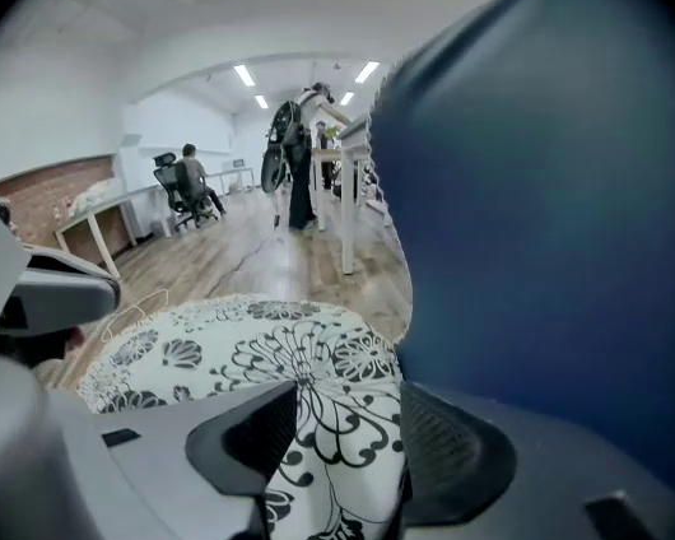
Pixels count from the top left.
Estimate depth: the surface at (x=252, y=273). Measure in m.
Estimated at 1.247 metres.
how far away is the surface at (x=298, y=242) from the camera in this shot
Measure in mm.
Depth: 1681 millimetres.
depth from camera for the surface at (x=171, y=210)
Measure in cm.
It's roughly 252.4 centimetres from the lens.
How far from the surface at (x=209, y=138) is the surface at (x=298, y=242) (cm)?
The distance is about 481.6 centimetres.
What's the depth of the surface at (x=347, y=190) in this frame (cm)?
Maybe 92.4 centimetres.
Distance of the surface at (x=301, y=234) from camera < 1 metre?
no
